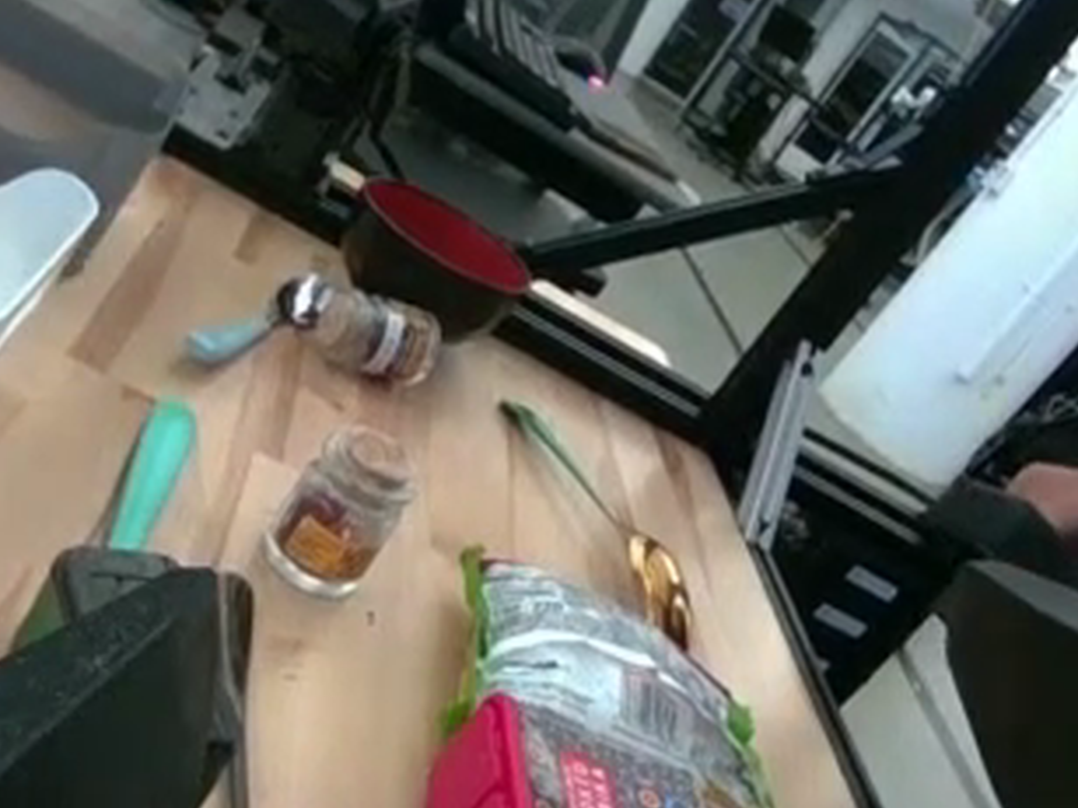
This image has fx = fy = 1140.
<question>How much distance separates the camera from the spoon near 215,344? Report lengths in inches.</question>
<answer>20.7in from the camera.</answer>
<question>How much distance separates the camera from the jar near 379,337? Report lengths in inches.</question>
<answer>23.5in from the camera.</answer>
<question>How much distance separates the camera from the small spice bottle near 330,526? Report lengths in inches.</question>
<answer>16.6in from the camera.</answer>
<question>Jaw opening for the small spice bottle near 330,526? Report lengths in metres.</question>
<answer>Around 0.039m, I'd say.</answer>
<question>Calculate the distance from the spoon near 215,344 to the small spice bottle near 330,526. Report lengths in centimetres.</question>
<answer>Roughly 14.4cm.</answer>
